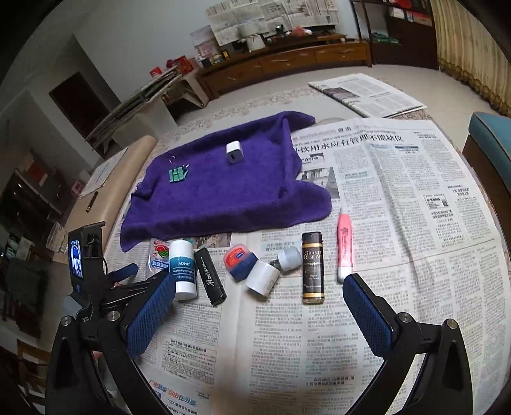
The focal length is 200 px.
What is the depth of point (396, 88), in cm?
33.7
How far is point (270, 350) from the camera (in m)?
0.170
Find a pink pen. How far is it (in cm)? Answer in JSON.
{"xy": [344, 247], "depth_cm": 19.2}
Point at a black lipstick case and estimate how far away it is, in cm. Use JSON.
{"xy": [209, 276], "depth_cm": 22.9}
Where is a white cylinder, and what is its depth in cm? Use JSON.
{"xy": [262, 277], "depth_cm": 19.2}
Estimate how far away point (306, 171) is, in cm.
28.1
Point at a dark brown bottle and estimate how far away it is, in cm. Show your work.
Location: (312, 267)
Endpoints: (301, 268), (324, 268)
Apparent size = 324 - 301 = 23 px
True size: about 2.3 cm
Distance from the camera = focal length * true size / apparent size = 200 * 2.3 / 23 = 20.0 cm
